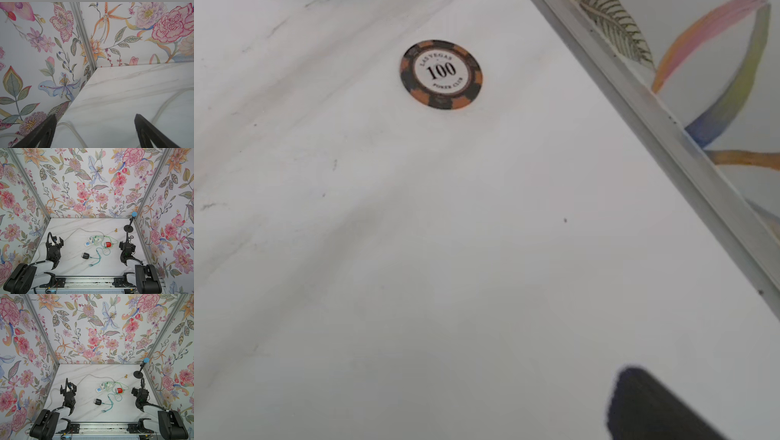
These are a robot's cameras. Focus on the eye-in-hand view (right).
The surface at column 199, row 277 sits 17 centimeters from the camera.
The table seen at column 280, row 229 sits 19 centimeters from the camera.
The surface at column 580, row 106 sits 27 centimeters from the camera.
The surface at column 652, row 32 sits 34 centimeters from the camera.
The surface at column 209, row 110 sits 20 centimeters from the camera.
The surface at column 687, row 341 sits 22 centimeters from the camera.
